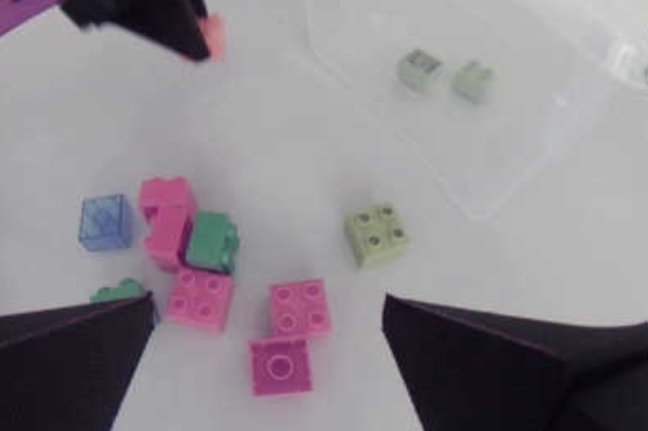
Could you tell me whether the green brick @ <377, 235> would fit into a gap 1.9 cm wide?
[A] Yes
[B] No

[B] No

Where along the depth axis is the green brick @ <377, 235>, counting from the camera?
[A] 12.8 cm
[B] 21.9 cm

[B] 21.9 cm

